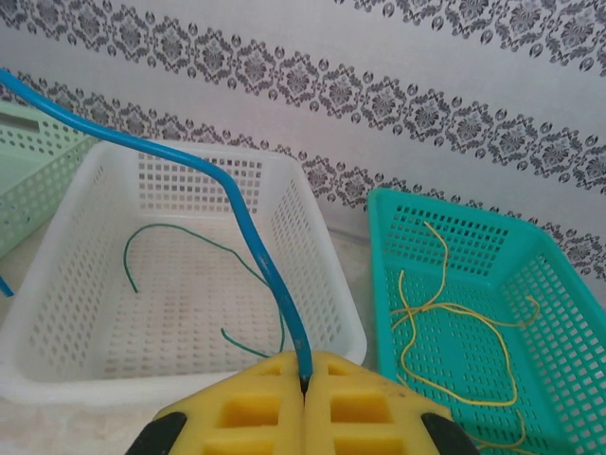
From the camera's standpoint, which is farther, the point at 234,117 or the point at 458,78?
the point at 234,117

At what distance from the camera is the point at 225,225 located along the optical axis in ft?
1.764

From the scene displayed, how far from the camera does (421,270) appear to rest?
1.808 ft

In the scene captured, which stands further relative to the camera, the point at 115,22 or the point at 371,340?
the point at 115,22

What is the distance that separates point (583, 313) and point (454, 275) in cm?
17.0

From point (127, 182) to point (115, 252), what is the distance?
102 mm

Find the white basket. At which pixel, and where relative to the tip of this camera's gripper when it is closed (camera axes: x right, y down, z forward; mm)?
(57, 313), offset (-201, 31, 206)

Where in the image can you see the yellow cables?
(454, 313)

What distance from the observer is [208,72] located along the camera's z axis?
0.515 metres

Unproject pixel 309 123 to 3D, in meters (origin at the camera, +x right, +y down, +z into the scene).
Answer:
(0.008, -0.153, 0.530)

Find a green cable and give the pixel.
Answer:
(179, 227)

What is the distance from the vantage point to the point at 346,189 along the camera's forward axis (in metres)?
0.578

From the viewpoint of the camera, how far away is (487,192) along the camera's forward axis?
53.8 centimetres

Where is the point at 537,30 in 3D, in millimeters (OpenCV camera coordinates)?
(266, -228, 418)

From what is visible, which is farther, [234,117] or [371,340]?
[234,117]

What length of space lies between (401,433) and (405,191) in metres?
0.530

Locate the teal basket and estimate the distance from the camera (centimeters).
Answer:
(531, 257), 51.1 centimeters

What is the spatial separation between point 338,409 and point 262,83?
1.649 feet

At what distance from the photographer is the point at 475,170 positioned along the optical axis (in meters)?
0.523

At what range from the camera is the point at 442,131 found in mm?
501

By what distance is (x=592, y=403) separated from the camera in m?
0.368
